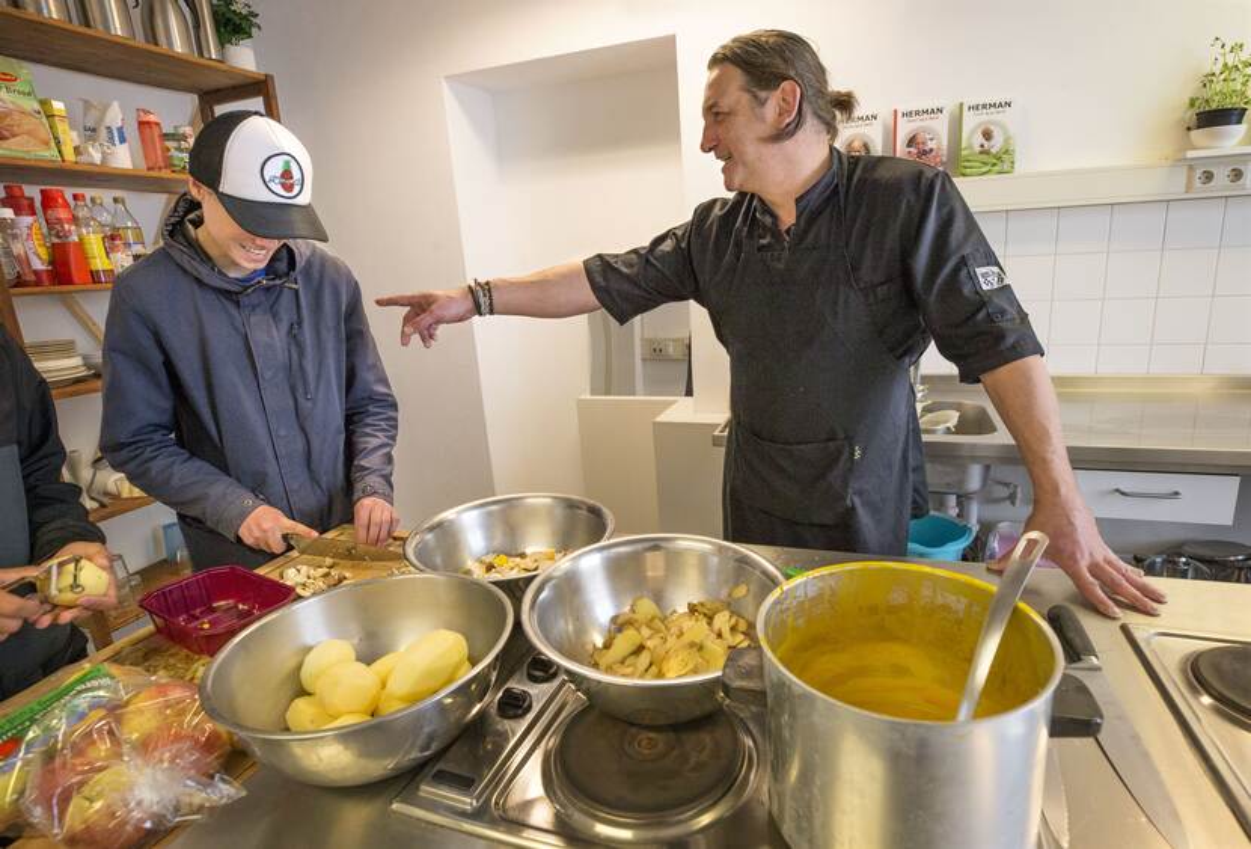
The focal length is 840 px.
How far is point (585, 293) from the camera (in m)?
1.565
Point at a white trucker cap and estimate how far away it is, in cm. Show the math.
Pixel: (258, 175)
Endpoints: (210, 121), (318, 240)
Apparent span = √((318 − 210)² + (240 − 121)²) = 161 px
Actual span ≈ 25.1 cm
Depth = focal length × actual span ÷ apparent span = 840 × 25.1 ÷ 161 = 131.0 cm
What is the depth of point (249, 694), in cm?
84.8
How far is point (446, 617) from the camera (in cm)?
95.5
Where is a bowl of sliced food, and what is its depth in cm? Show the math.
Pixel: (648, 622)
Endpoints: (531, 640), (781, 579)
Apparent span = √((781 − 531)² + (640 − 579)²) = 257 px
Actual span ≈ 29.0 cm
Depth = focal length × actual span ÷ apparent span = 840 × 29.0 ÷ 257 = 94.8 cm
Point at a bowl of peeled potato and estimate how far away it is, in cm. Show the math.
Pixel: (360, 677)
Endpoints: (213, 720), (511, 626)
Apparent span = √((511 − 213)² + (720 − 626)²) = 312 px
Actual span ≈ 31.5 cm
Depth = focal length × actual span ÷ apparent span = 840 × 31.5 ÷ 312 = 84.8 cm
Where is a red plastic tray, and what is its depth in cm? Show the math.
Pixel: (213, 606)
Endpoints: (152, 620), (293, 587)
Apparent span = √((293 − 152)² + (620 − 587)²) = 145 px
Actual span ≈ 19.6 cm
Depth = focal length × actual span ÷ apparent span = 840 × 19.6 ÷ 145 = 113.5 cm
